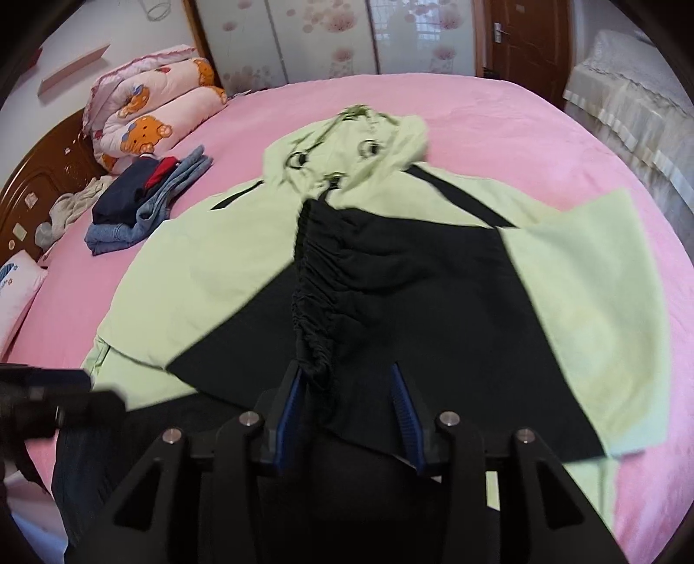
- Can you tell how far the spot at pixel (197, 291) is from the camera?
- 222 mm
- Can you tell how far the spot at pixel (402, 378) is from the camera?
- 109 mm
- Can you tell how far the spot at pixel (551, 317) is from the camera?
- 152 mm
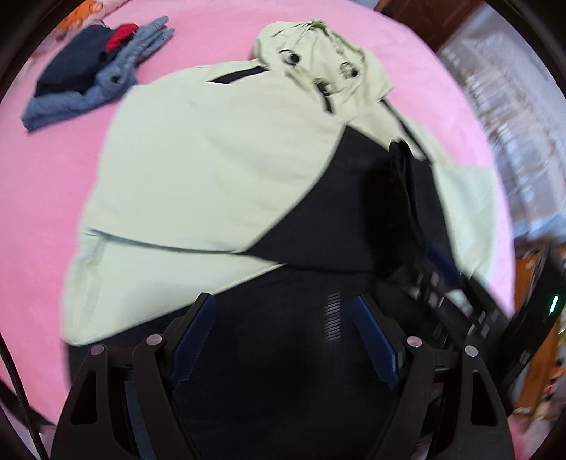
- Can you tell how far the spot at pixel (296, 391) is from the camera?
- 149 mm
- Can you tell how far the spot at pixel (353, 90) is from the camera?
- 277 mm
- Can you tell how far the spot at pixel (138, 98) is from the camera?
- 198 mm
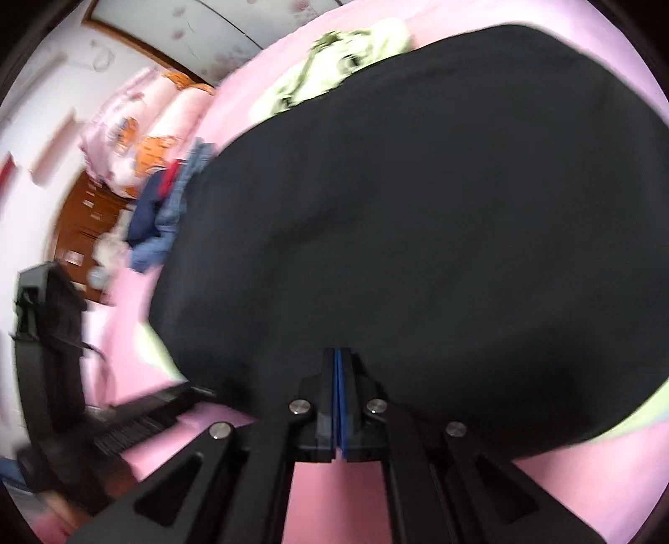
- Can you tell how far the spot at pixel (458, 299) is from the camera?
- 102 mm
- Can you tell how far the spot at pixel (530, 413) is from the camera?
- 75 mm
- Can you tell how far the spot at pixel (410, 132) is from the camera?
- 134 mm
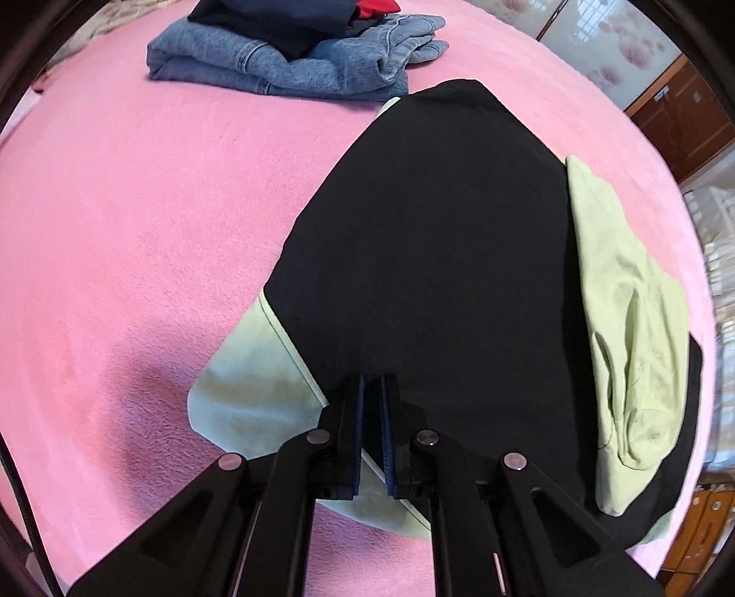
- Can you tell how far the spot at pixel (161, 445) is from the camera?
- 97 mm
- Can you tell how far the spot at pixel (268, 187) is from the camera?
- 146 mm
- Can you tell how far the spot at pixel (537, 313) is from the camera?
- 143 mm
